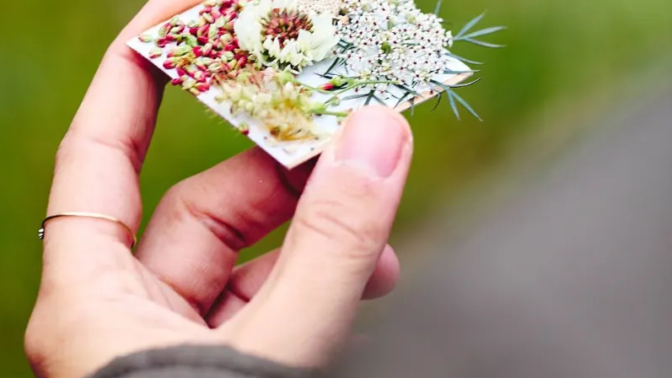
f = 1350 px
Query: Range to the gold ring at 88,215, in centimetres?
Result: roughly 26.6 cm
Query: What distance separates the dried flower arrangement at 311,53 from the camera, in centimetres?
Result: roughly 27.9 cm
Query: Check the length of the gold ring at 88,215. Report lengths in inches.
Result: roughly 0.7 in
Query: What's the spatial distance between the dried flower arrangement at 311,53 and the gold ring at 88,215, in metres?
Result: roughly 0.056 m
